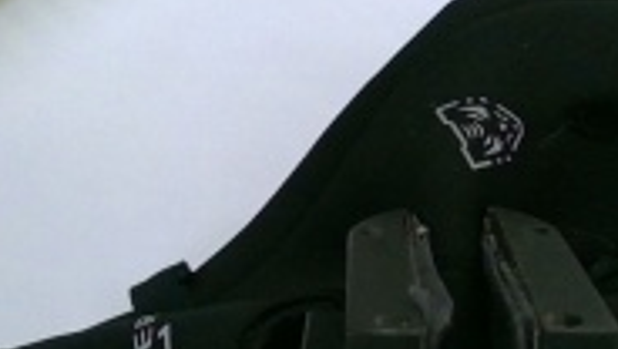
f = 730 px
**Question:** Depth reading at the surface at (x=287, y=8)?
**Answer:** 11.9 inches

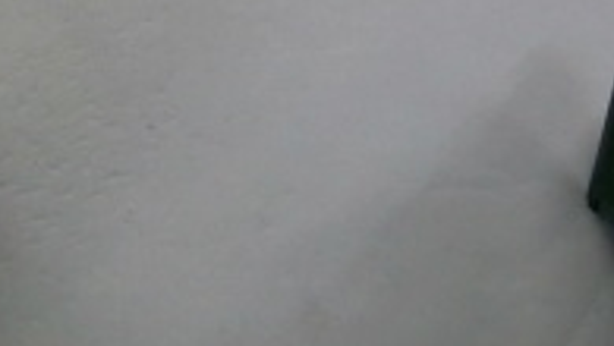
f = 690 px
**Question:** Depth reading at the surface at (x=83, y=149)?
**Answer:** 3.8 inches

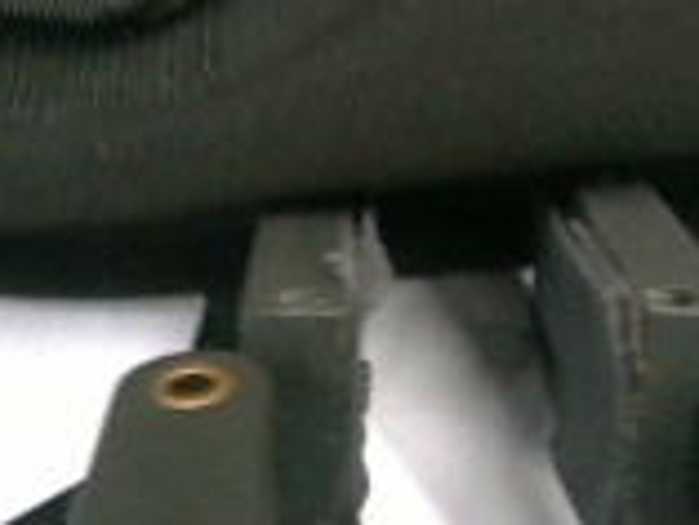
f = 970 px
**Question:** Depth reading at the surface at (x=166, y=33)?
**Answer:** 3.5 inches

